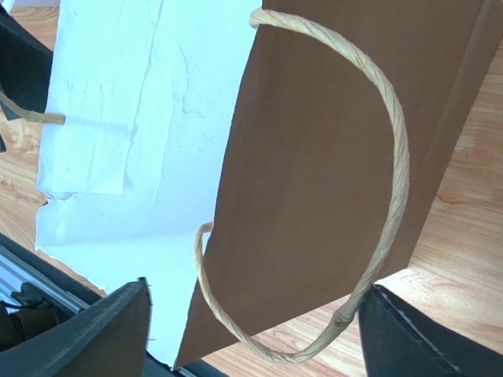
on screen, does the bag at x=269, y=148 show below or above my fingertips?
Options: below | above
above
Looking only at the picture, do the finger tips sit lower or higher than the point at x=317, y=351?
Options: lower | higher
higher
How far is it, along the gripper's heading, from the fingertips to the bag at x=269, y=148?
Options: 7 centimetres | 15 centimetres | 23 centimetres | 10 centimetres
7 centimetres
